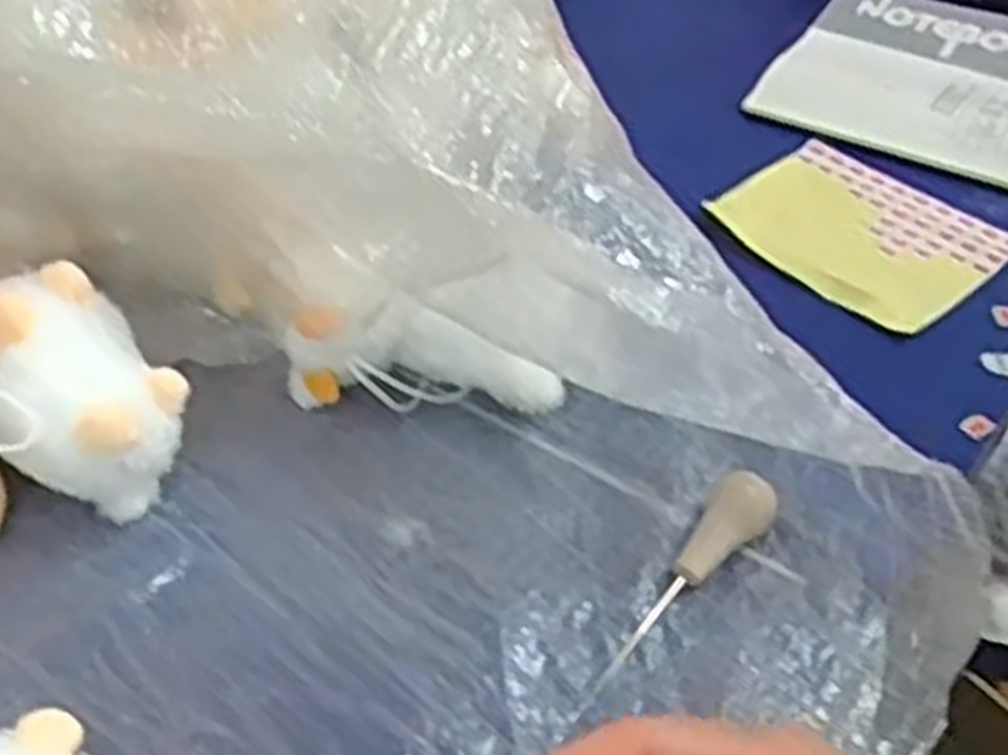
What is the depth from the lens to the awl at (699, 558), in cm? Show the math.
Edges: (735, 471), (571, 734)
True span across the line of sight ~ 10.4 cm
Span in the image = sqrt((735 - 571)**2 + (734 - 471)**2) = 310 px
Focal length ~ 1230 px
Depth = focal length * true span / span in the image = 1230 * 10.4 / 310 = 41.3 cm
